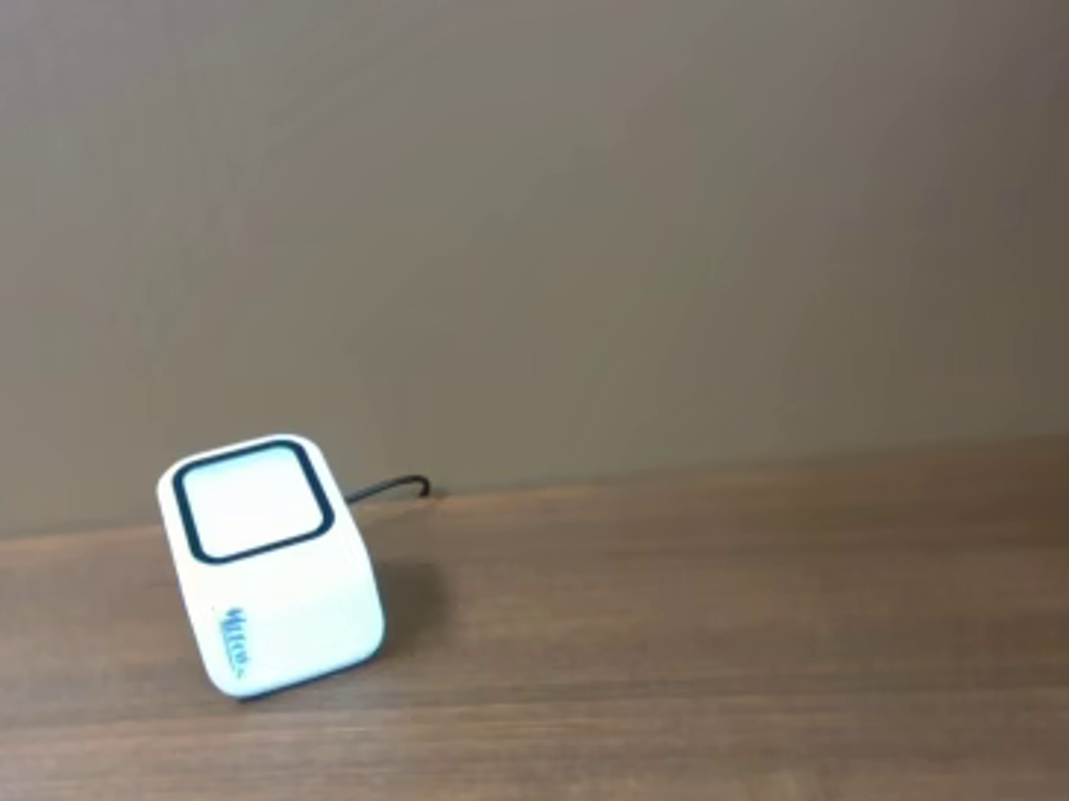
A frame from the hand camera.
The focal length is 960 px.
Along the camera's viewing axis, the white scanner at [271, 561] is 45.4 cm out.
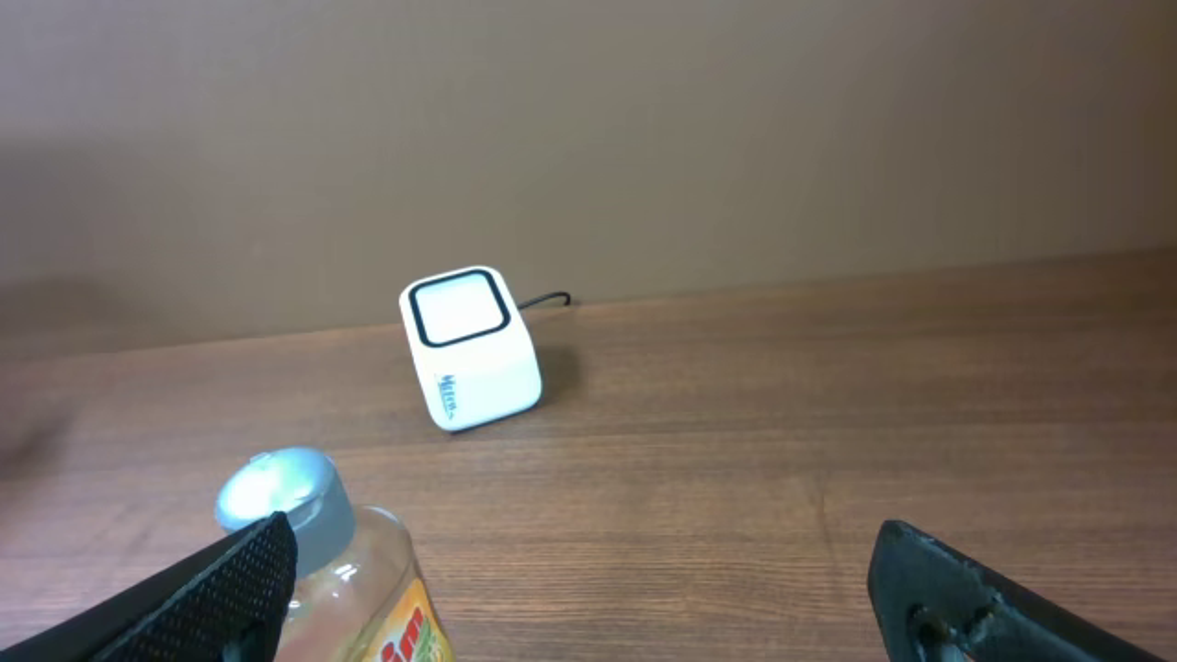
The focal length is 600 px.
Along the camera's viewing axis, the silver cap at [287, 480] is 16.0 cm out.
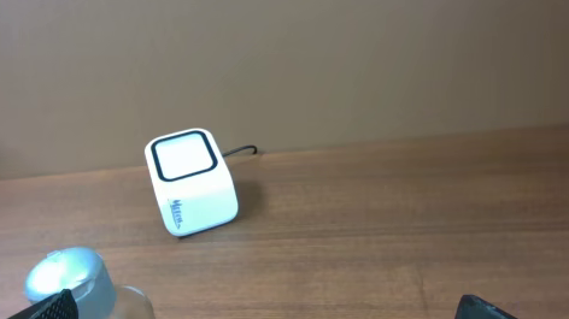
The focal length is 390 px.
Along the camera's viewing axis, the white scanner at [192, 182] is 45.1 cm out.
